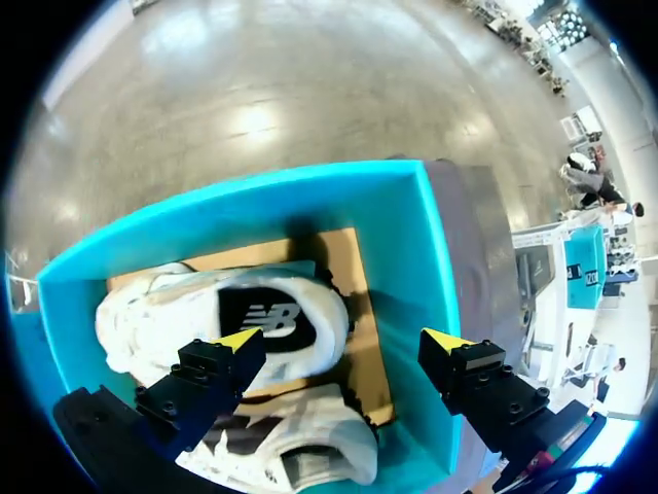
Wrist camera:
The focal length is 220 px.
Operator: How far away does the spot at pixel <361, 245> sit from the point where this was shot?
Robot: 0.232 m
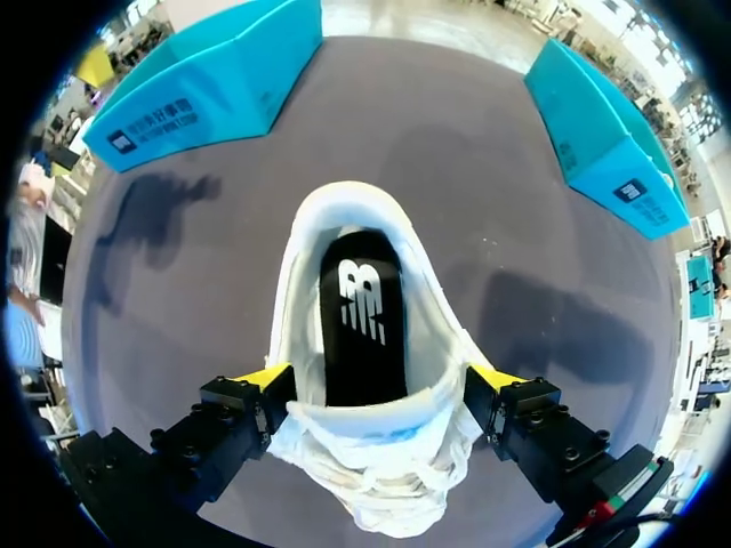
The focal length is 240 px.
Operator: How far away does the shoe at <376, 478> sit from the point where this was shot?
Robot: 0.109 m
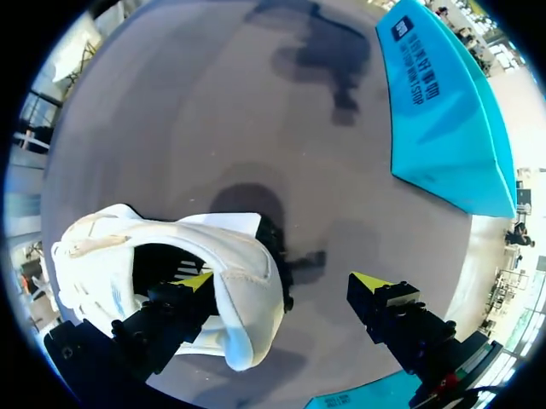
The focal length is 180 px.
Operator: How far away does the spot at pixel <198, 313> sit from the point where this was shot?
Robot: 0.071 m
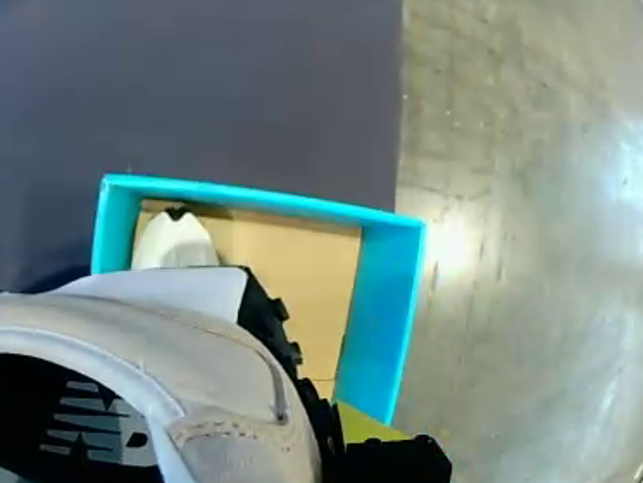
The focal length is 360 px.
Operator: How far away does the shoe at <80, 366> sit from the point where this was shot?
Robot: 0.065 m
